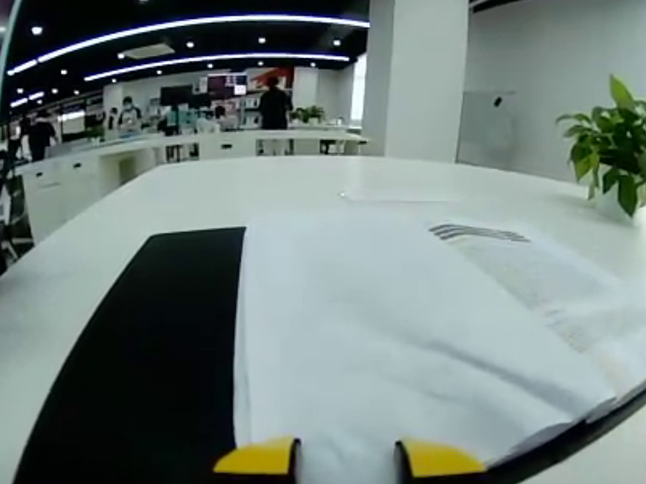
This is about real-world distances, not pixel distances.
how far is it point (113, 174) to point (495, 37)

roughly 3.94 m

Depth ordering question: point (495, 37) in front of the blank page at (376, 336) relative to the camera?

no

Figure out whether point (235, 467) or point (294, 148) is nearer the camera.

point (235, 467)

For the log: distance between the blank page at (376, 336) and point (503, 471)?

roughly 0.10 m

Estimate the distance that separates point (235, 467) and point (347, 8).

roughly 5.61 m

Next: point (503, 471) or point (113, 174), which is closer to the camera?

point (503, 471)

